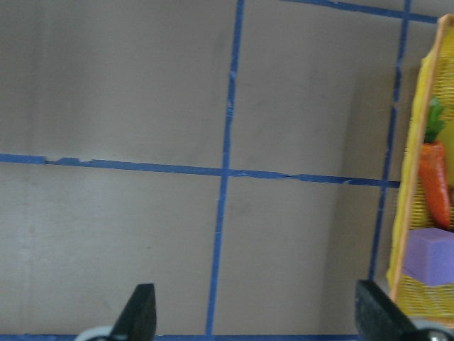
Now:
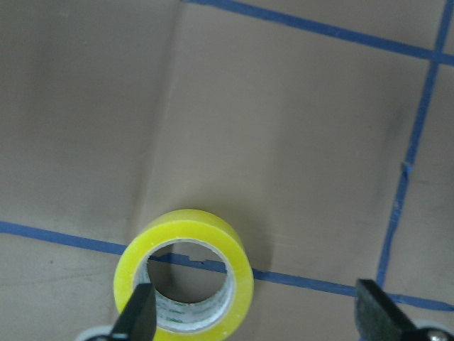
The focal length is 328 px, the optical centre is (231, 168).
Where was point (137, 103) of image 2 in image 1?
[19, 46]
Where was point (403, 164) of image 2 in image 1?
[229, 73]
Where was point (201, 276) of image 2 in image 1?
[91, 172]
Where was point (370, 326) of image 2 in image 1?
on the gripper
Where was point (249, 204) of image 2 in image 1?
[118, 114]
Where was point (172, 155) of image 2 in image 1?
[53, 83]
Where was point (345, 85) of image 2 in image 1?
[177, 18]
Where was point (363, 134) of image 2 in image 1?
[196, 53]
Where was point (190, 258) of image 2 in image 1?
[80, 160]
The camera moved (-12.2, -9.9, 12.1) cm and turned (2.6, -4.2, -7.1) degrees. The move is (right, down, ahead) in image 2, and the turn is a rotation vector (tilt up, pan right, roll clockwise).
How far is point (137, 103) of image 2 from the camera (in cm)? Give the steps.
Match in image 1: (19, 46)
Lens distortion: small
Corrected for the turn = (19, 46) rotated by (-2.6, 4.2, 7.1) degrees = (69, 45)
Disparity in x = 69 − 137 = -68 px
Pixels from centre = 69 − 231 = -162 px
Depth = (focal length × move right − pixels from centre × move ahead) ÷ disparity = (328 × (-12.2) − (-162) × 12.1) ÷ (-68) = (-4001.6 − (-1960.2)) ÷ (-68) = -2041.4 ÷ (-68) = 30.0 cm
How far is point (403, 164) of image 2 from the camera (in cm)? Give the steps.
Match in image 1: (229, 73)
Lens distortion: small
Corrected for the turn = (229, 73) rotated by (-2.6, 4.2, 7.1) degrees = (264, 91)
Disparity in x = 264 − 403 = -139 px
Pixels from centre = 264 − 231 = 33 px
Depth = (focal length × move right − pixels from centre × move ahead) ÷ disparity = (328 × (-12.2) − 33 × 12.1) ÷ (-139) = (-4001.6 − 399.3) ÷ (-139) = -4400.9 ÷ (-139) = 31.7 cm
